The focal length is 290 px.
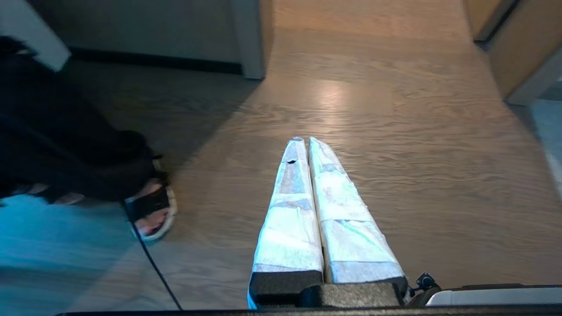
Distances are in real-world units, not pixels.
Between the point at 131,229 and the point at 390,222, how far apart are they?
681 mm

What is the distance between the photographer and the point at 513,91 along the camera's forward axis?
2.897 ft

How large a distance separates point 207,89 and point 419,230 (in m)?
0.781

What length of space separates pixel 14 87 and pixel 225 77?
64.0 cm

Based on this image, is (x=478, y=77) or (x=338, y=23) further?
(x=338, y=23)

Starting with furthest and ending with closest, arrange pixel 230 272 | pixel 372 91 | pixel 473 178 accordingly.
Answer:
pixel 372 91 > pixel 473 178 > pixel 230 272

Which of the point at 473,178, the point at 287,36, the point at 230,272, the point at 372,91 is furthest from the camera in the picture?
the point at 287,36

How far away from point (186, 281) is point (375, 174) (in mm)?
572

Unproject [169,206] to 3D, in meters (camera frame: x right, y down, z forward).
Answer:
(-0.296, 0.117, 0.757)

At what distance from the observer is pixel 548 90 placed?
0.899 metres

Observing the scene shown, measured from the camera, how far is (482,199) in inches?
30.33

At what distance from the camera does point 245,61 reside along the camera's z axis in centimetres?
91.7

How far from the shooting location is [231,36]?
0.857 m

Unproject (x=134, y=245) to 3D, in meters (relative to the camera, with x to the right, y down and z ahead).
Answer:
(-0.378, 0.214, 0.735)

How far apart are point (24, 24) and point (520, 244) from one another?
1414 millimetres

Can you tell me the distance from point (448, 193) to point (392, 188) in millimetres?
149

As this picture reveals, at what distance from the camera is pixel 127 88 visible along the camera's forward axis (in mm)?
979

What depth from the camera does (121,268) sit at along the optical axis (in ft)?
2.325

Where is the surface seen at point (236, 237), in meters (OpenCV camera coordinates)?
(-0.117, 0.195, 0.742)

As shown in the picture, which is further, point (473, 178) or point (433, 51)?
point (433, 51)

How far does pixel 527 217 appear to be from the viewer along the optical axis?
74.2 cm

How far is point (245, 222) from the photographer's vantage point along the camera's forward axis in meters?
0.759

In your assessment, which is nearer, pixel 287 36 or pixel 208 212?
pixel 208 212
